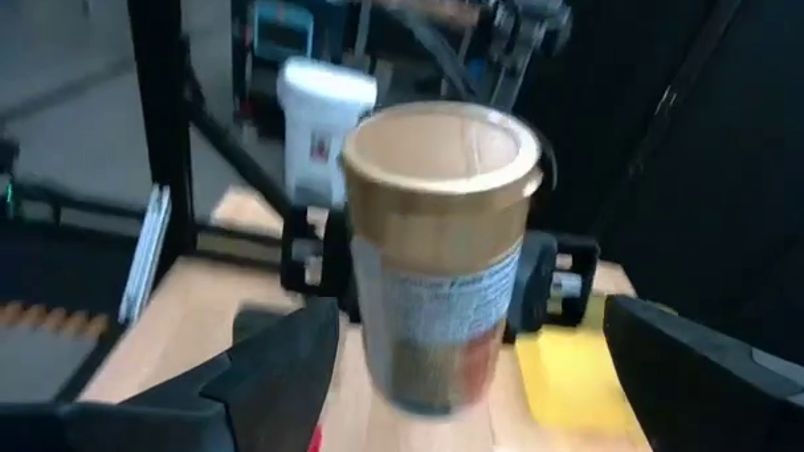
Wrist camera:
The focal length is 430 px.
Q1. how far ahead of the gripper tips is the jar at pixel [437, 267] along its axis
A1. 23 millimeters

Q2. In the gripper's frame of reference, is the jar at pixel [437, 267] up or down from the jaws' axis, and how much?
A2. 3 millimeters up

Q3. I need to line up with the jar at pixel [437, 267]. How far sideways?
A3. 7 millimeters to the left

